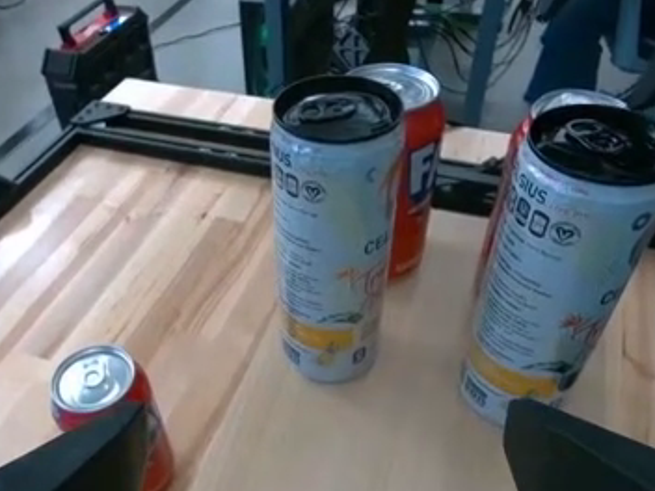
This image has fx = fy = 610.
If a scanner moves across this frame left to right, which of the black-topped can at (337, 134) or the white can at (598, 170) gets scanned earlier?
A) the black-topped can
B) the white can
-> A
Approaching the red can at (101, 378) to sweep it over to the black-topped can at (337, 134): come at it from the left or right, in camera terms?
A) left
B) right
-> A
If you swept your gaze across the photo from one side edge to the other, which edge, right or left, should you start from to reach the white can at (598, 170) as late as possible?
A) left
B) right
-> A
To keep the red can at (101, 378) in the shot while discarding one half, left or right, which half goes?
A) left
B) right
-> B
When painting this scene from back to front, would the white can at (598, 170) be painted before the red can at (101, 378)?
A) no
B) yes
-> A
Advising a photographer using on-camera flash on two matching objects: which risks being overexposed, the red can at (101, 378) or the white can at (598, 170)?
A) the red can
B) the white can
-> B
